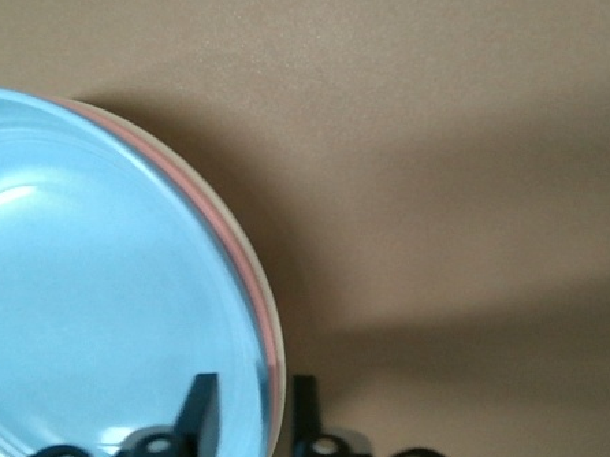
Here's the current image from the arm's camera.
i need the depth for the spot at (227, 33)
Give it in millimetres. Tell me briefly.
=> It's about 199 mm away.
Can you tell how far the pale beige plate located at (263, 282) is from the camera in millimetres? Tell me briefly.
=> Somewhere near 189 mm.
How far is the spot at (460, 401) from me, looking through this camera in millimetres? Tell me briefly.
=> 209 mm or so.
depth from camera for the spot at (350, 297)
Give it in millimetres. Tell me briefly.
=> I'd estimate 211 mm.
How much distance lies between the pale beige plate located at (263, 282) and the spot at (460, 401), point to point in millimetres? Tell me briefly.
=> About 91 mm, straight-line.
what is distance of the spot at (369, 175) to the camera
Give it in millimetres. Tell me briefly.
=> 198 mm, roughly.
